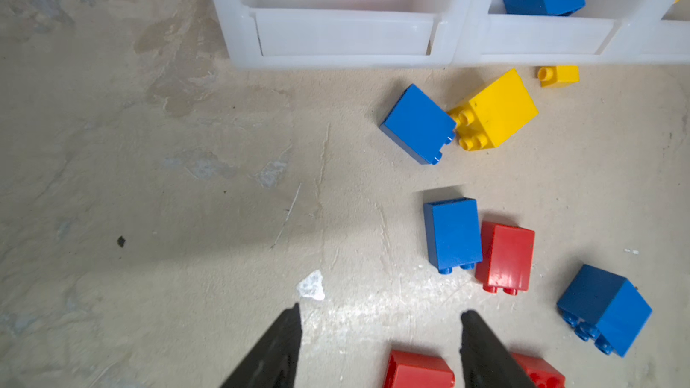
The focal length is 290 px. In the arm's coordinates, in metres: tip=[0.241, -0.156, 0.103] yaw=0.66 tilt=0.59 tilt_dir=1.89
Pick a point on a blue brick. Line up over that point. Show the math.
Blue brick: pixel (602, 306)
Spot straight below the gripper: (348, 261)
Error right in the image ≈ 0.168 m
Error up in the image ≈ -0.030 m
Image right, in the arm's axes = (cos(yaw), sin(yaw)) = (cos(0.66), sin(0.66)) = (0.790, 0.613)
Image up, in the arm's axes = (-sin(yaw), cos(yaw)) = (-0.613, 0.790)
Move = error right · image right + error up · image up = 0.168 · (0.790, 0.613) + (-0.030) · (-0.613, 0.790) = (0.151, 0.079) m
Goal = tip + move = (0.241, -0.156) + (0.151, 0.079) = (0.392, -0.077) m
Length of the move = √(0.151² + 0.079²) = 0.170 m
Already lined up (within 0.02 m)? 0.170 ≥ 0.02, so no
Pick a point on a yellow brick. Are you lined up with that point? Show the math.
Yellow brick: pixel (494, 114)
Spot straight below the gripper: (348, 261)
Error right in the image ≈ 0.085 m
Error up in the image ≈ 0.086 m
Image right, in the arm's axes = (cos(yaw), sin(yaw)) = (cos(0.66), sin(0.66)) = (0.790, 0.613)
Image up, in the arm's axes = (-sin(yaw), cos(yaw)) = (-0.613, 0.790)
Move = error right · image right + error up · image up = 0.085 · (0.790, 0.613) + 0.086 · (-0.613, 0.790) = (0.014, 0.120) m
Goal = tip + move = (0.241, -0.156) + (0.014, 0.120) = (0.255, -0.036) m
Length of the move = √(0.014² + 0.120²) = 0.121 m
Lined up (within 0.02 m)? 0.121 ≥ 0.02, so no
